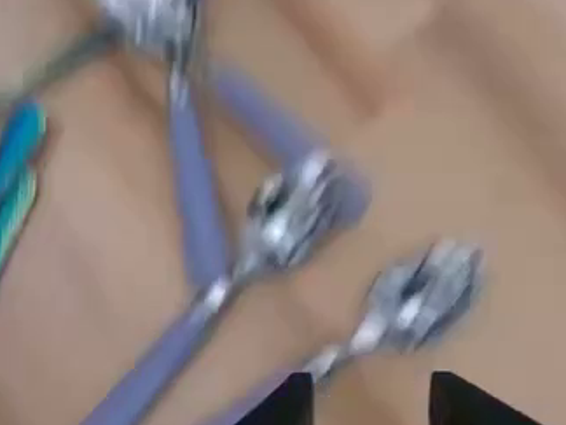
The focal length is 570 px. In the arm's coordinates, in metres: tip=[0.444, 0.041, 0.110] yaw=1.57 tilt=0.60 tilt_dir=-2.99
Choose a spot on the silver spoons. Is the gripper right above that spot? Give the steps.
Silver spoons: pixel (280, 214)
Spot straight below the gripper: (384, 411)
Offset right in the image ≈ -0.041 m
Offset up in the image ≈ 0.078 m
Image right, in the arm's axes = (cos(yaw), sin(yaw)) = (cos(1.57), sin(1.57)) = (0.001, 1.000)
Image up, in the arm's axes = (-sin(yaw), cos(yaw)) = (-1.000, 0.001)
Move = offset right * image right + offset up * image up = -0.041 * (0.001, 1.000) + 0.078 * (-1.000, 0.001) = (-0.078, -0.041) m
New position = tip + move = (0.444, 0.041) + (-0.078, -0.041) = (0.366, 0.000) m
Length of the move = sqrt((-0.078)^2 + (-0.041)^2) = 0.088 m
Lined up (within 0.02 m)? 0.088 >= 0.02, so no
